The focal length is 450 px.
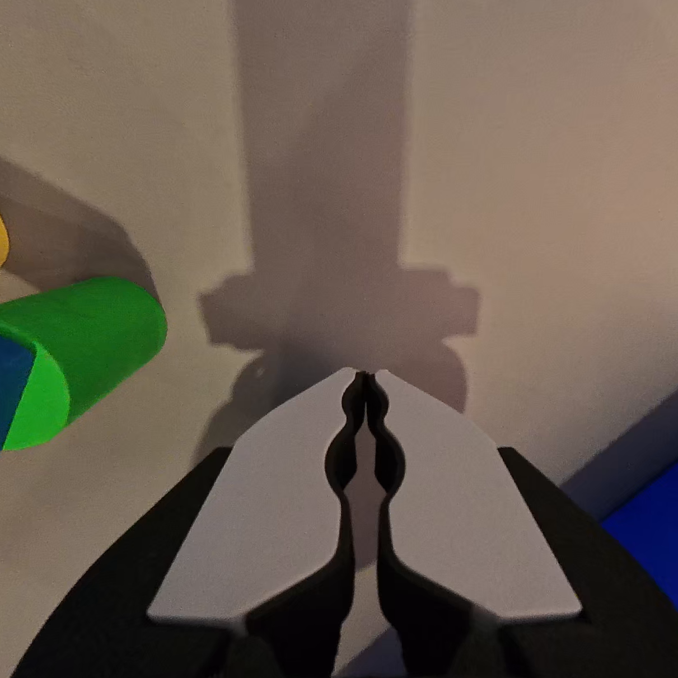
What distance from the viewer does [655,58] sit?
0.140 meters

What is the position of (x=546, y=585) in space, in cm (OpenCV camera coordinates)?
(3.2, 3.8, 6.2)

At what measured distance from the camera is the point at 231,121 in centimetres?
14.5

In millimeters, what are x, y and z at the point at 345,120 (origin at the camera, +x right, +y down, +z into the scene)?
(3, -63, 145)

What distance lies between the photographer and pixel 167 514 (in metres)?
0.079

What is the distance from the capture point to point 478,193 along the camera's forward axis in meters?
0.149

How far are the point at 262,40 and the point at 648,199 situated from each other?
12.8 centimetres

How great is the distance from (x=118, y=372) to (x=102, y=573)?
0.068 m

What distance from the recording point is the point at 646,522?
161 millimetres

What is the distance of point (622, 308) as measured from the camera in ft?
0.519

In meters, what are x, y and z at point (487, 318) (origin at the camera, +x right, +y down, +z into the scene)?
(0.053, -0.006, 0.159)

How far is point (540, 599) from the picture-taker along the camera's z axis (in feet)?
0.196

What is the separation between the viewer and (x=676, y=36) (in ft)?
0.454

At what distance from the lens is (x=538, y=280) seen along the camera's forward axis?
6.15 inches

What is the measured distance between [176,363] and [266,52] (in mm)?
99
